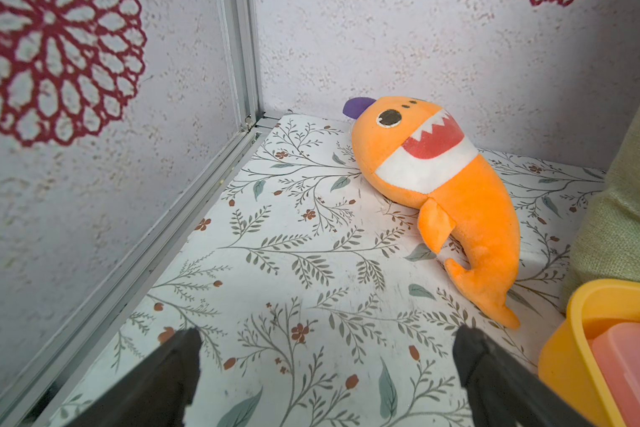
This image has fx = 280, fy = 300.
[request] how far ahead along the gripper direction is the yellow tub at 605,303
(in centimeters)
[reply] 6.5
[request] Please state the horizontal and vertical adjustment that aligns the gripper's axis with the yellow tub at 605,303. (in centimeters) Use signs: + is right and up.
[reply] [17.2, -5.6]
